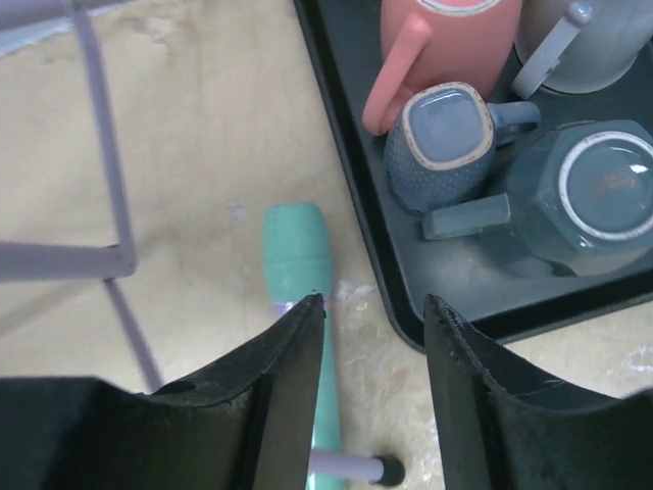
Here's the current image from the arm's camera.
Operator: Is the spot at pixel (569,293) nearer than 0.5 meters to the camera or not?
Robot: yes
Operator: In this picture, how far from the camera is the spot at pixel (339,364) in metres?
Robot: 0.305 meters
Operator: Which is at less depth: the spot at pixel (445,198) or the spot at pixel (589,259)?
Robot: the spot at pixel (589,259)
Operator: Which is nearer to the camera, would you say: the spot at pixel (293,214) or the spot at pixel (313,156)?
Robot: the spot at pixel (293,214)
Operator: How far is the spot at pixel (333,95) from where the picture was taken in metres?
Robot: 0.297 meters
